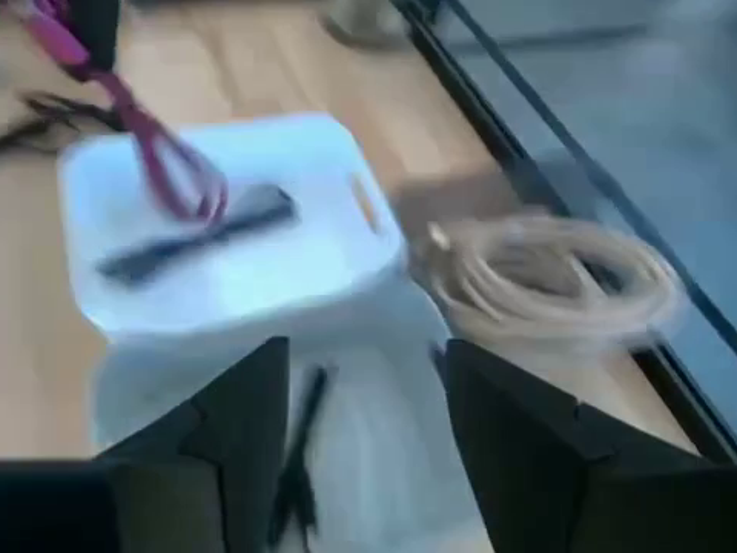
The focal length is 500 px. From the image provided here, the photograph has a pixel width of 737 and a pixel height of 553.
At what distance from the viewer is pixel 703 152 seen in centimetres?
221.8

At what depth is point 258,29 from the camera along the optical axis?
53.8cm

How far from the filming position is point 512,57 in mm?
2259

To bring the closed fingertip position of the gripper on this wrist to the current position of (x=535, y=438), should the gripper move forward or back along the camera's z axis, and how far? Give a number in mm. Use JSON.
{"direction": "back", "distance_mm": 37}

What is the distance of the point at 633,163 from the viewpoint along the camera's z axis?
2069 millimetres

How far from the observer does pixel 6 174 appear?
1.206 ft

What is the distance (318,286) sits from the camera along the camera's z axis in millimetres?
385

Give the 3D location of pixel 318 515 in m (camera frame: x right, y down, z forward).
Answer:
(-0.031, 0.144, 0.301)

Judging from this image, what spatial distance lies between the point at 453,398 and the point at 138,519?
0.07 meters

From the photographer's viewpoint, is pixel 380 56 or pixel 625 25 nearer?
pixel 380 56

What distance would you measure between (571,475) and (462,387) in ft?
0.11

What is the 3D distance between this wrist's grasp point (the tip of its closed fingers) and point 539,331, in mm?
236

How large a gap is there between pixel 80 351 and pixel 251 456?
0.984ft

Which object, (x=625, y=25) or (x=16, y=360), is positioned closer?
(x=16, y=360)

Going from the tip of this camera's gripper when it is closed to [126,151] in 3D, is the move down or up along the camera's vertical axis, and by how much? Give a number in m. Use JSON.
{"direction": "up", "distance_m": 0.101}

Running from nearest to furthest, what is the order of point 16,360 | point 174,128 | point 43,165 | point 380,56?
point 16,360, point 43,165, point 174,128, point 380,56

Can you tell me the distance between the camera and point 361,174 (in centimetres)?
36.7

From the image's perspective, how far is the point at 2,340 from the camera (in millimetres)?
305

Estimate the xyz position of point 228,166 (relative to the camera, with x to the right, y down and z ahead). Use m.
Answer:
(-0.103, -0.080, 0.360)

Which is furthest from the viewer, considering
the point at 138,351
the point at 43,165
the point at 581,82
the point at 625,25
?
the point at 625,25

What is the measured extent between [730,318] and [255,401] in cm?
205.4

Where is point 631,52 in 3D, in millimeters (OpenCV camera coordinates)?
(1257, -1074, 2514)

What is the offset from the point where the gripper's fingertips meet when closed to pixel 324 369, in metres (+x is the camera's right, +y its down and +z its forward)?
(-0.032, 0.047, 0.241)

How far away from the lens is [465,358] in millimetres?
97

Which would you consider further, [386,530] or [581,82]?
[581,82]

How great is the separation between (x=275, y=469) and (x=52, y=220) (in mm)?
357

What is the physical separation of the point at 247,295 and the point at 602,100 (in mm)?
2308
